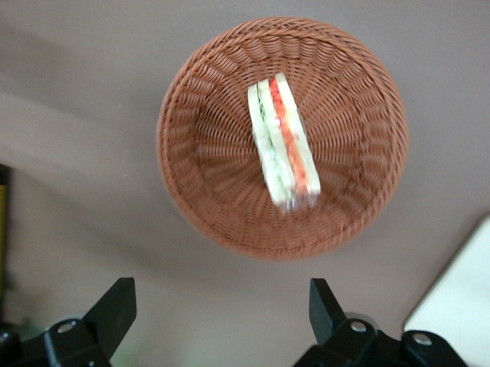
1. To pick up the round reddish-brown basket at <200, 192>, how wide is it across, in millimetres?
around 290mm
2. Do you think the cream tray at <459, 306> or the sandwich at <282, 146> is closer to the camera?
the sandwich
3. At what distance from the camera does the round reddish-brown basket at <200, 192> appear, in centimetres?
around 41.0cm
